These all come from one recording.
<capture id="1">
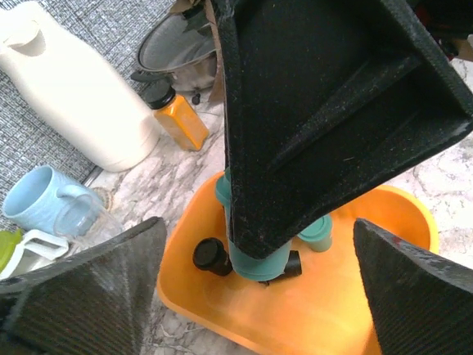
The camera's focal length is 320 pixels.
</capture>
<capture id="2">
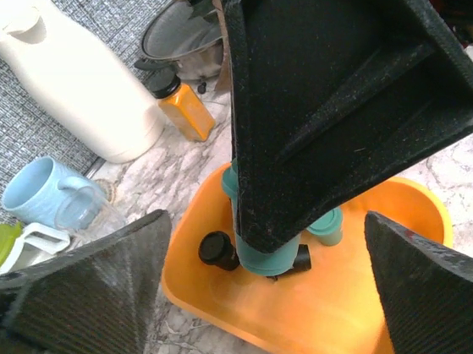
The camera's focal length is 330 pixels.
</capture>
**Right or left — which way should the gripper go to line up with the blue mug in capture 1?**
Left.

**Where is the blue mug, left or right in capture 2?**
Left.

